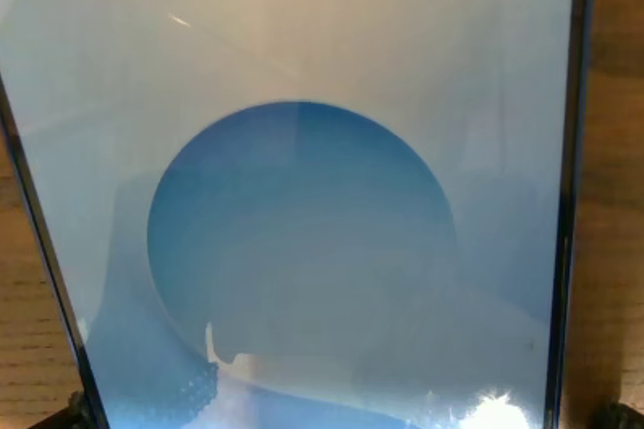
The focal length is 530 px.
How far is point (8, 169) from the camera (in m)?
0.079
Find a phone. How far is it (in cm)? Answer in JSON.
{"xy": [290, 117], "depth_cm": 7.2}
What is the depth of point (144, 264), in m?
0.080
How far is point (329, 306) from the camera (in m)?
0.083
